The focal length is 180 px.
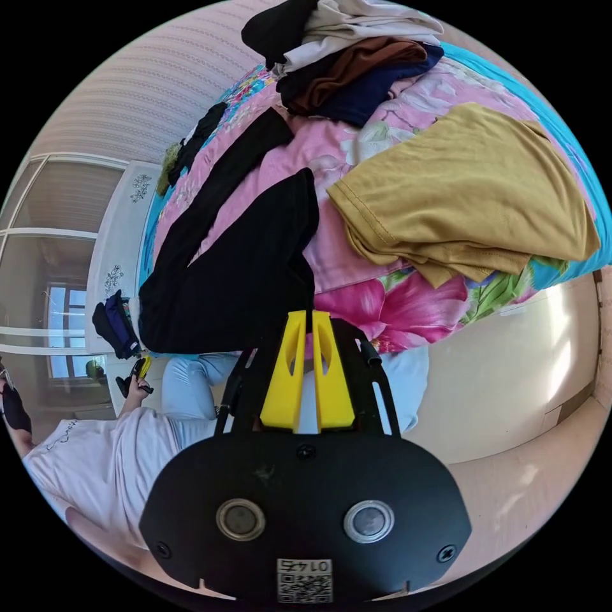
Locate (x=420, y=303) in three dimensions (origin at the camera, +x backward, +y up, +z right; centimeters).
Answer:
(-18.3, 1.1, 13.1)

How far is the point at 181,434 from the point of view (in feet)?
1.00

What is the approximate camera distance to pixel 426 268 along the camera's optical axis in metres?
0.16

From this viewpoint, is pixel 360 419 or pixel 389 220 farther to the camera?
pixel 389 220

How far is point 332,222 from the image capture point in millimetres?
201

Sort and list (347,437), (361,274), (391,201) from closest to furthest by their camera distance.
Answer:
(347,437) < (391,201) < (361,274)

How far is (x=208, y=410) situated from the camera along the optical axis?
48.0 cm

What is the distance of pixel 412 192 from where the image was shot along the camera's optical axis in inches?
4.90

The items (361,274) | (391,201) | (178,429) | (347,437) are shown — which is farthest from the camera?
(178,429)

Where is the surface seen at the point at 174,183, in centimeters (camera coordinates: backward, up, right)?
(-78.9, 83.4, -85.2)

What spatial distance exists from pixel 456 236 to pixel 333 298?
0.505ft

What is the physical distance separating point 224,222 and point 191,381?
22.00 inches

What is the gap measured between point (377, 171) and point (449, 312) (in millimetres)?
176

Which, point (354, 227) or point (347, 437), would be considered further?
point (354, 227)

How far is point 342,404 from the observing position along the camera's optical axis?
0.06 meters

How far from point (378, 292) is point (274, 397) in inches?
7.13

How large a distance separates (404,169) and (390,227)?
77 millimetres

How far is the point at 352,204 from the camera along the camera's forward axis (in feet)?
0.51

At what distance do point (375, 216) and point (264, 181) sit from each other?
0.23m

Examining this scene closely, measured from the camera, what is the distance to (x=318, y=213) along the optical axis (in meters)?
0.20

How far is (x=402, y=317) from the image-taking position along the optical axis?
20.0cm

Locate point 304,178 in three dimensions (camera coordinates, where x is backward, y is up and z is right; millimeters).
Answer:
(-203, 181, -3)

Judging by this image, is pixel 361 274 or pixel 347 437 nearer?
pixel 347 437
